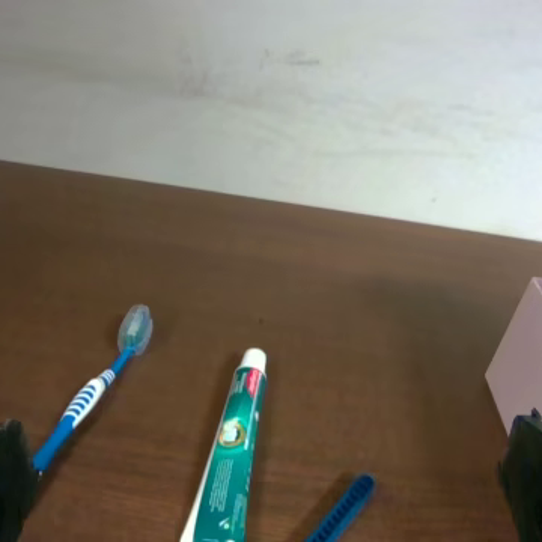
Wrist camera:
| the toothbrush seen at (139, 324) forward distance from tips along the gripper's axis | 23 centimetres. |
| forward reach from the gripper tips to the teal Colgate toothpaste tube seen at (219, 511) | 10 centimetres. |
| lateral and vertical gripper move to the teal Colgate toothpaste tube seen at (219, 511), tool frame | Left 3 centimetres, down 14 centimetres. |
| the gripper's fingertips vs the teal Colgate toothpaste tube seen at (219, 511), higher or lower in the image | Higher. |
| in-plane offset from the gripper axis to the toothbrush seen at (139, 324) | Left 10 centimetres, down 12 centimetres. |
